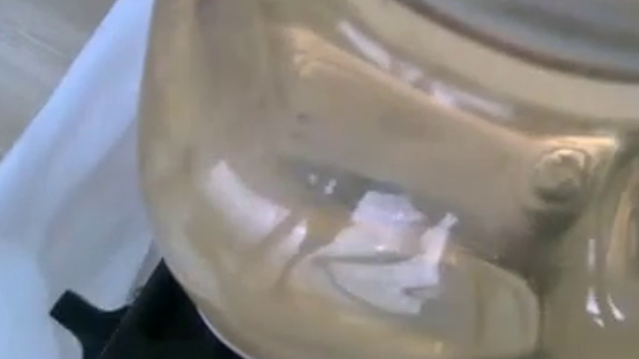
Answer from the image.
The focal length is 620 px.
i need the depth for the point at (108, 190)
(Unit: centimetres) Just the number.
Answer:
29.7
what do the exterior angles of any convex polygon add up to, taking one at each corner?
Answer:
they always add up to 360 degrees.
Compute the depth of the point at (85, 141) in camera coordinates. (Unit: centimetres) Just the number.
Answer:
28.6
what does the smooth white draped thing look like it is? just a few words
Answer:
a sheet of cloth or plastic
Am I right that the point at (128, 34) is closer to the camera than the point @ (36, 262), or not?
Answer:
No
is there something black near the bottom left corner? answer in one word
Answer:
yes
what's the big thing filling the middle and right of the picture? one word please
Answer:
container
